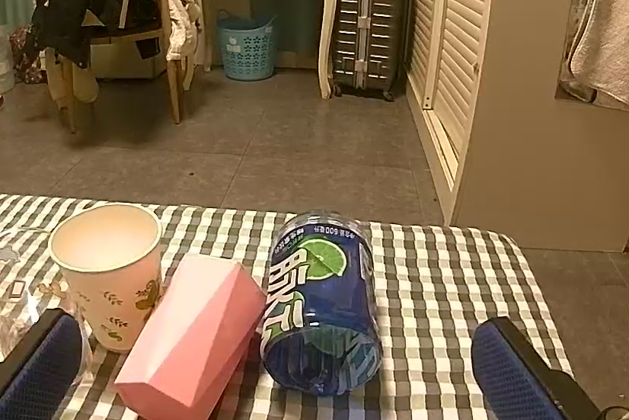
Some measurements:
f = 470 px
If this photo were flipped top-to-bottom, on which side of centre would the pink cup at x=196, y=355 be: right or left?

left

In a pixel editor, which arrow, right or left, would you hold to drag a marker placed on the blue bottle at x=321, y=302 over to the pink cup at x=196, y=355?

left

